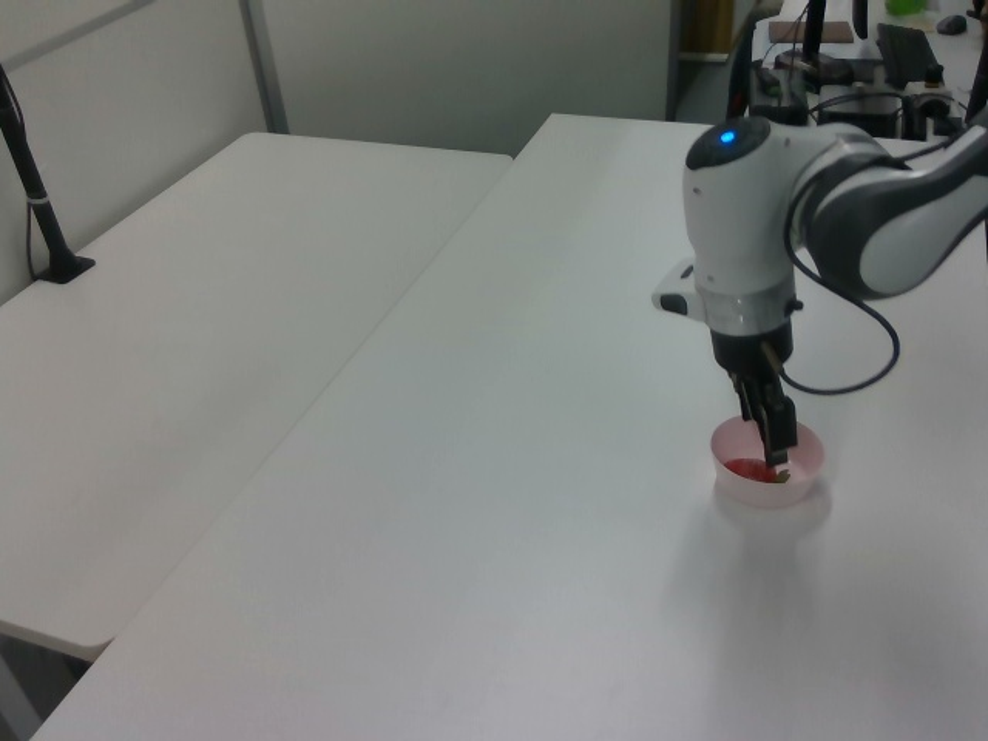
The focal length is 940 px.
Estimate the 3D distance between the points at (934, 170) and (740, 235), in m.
0.152
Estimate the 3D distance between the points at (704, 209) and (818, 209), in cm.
9.0
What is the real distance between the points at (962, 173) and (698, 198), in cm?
19.6
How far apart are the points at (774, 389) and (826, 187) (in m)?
0.218
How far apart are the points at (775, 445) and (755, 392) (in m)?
0.054
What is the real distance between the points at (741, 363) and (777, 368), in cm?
3.4
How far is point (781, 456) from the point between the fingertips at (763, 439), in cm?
5.2
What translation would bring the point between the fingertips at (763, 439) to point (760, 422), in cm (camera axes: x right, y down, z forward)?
-2.2, -2.2, -6.7
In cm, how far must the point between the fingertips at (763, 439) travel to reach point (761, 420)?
7.4
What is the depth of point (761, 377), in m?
0.886
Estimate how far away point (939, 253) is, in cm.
71.7
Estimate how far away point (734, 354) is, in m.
0.878
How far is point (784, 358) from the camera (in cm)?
88.4
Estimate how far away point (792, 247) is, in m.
0.826
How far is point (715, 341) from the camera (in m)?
0.893
